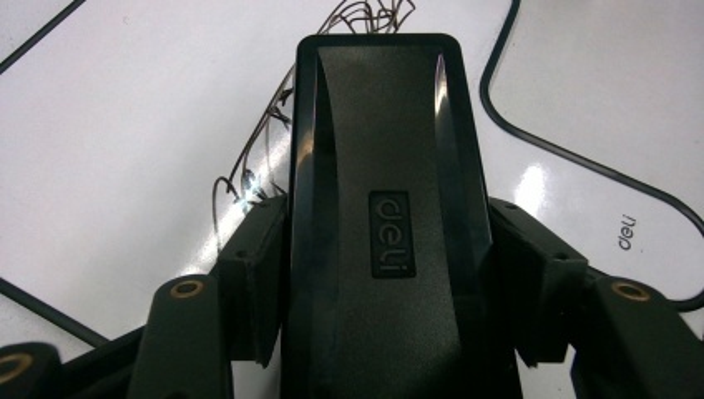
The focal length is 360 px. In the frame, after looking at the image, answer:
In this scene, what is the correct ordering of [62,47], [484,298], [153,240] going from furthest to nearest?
[62,47]
[153,240]
[484,298]

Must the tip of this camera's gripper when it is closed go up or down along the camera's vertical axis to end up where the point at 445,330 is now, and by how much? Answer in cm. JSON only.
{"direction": "down", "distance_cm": 1.8}

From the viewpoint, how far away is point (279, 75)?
5.44 inches

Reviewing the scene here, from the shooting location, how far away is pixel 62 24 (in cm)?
14.3

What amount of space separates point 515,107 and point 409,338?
109mm

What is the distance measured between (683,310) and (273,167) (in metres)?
0.14

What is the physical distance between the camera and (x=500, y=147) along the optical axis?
0.13m

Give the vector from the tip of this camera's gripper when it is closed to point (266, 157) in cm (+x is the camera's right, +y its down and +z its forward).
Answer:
(-3.9, -2.2, 1.1)

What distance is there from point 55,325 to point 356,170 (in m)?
0.10

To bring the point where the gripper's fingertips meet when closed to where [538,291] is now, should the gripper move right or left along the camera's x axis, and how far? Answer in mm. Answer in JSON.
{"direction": "right", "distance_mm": 24}

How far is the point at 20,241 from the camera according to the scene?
0.360 feet

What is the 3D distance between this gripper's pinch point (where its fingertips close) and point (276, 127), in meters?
0.05

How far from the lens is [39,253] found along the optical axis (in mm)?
109

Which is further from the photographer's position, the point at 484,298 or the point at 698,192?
the point at 698,192

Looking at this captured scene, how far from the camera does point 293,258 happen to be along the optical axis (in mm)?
76

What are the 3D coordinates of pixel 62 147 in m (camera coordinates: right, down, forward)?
(-0.099, -0.018, 0.122)

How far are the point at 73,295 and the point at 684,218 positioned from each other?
0.652 ft

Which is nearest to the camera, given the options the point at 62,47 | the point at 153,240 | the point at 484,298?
the point at 484,298

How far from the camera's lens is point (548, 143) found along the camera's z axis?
0.430 feet

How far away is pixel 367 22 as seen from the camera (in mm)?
151

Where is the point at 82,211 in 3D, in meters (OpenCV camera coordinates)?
(-0.086, 0.004, 0.114)

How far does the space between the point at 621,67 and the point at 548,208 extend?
0.275ft

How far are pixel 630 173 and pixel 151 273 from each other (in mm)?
168

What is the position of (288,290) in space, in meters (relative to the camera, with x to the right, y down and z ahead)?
(-0.013, 0.018, 0.074)

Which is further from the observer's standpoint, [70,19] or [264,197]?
[70,19]

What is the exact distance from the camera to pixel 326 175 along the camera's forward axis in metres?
0.08

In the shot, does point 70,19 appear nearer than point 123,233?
No
